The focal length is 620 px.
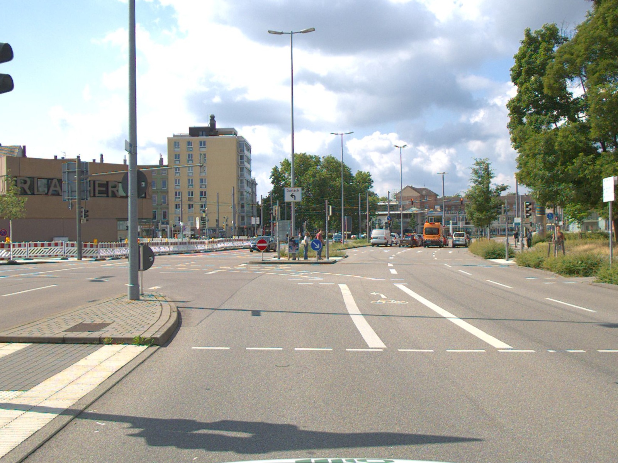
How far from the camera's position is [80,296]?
15647 millimetres

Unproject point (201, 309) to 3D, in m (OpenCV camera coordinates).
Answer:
(-2.25, 1.56, 13.05)

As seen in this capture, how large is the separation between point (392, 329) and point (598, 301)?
7.31m

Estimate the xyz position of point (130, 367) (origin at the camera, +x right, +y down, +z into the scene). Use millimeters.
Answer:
(-2076, 1509, 7264)

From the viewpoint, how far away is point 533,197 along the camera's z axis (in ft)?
88.3

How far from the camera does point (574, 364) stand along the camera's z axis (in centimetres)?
768

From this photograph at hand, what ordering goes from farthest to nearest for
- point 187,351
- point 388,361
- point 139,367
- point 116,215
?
point 116,215 → point 187,351 → point 388,361 → point 139,367

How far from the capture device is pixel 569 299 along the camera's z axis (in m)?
15.4

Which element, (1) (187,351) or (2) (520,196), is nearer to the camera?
(1) (187,351)

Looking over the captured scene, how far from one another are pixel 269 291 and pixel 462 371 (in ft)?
34.4

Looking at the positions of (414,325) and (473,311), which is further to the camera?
(473,311)

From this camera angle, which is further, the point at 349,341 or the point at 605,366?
the point at 349,341

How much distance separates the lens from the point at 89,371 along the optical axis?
6.92 meters

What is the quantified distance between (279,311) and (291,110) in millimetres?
22956

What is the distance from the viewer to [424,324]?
36.3 ft

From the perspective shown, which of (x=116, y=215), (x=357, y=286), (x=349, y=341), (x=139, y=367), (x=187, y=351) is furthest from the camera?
(x=116, y=215)

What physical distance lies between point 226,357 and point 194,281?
1274cm

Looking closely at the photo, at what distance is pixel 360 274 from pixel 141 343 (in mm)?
16343

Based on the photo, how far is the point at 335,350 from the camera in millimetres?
8467

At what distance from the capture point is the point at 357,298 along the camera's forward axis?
15.5 m

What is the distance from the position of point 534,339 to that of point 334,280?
38.9ft

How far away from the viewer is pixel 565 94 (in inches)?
1684

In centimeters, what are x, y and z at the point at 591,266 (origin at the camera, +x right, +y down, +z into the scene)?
(1079, 128, 2381)
